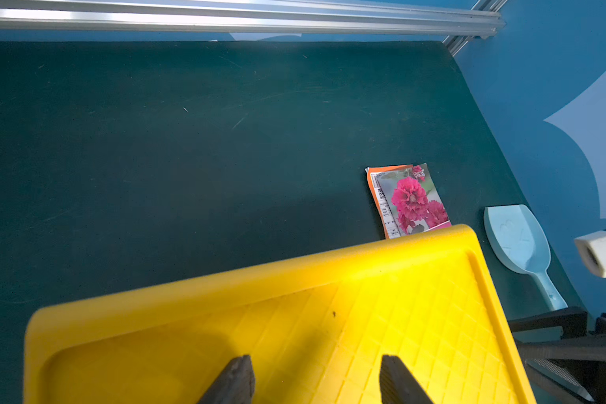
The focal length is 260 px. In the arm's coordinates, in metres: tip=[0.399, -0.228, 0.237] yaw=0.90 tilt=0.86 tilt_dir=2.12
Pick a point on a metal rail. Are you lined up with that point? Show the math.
Metal rail: pixel (139, 0)
Going straight down, the gripper lands at: (306, 349)
Offset right in the picture ≈ -0.137 m
Offset up in the picture ≈ 0.298 m
Picture right, in the arm's axes = (cos(yaw), sin(yaw)) = (cos(0.90), sin(0.90)) = (0.622, 0.783)
Picture up, in the arm's axes = (-sin(yaw), cos(yaw)) = (-0.783, 0.622)
Move = offset right * picture right + offset up * picture up = -0.137 * (0.622, 0.783) + 0.298 * (-0.783, 0.622) = (-0.319, 0.078) m
Target = tip + move = (0.399, -0.228) + (-0.319, 0.078) = (0.080, -0.150) m
Length of the move = sqrt((-0.319)^2 + 0.078^2) = 0.328 m
Lined up (within 0.02 m)? 0.328 >= 0.02, so no
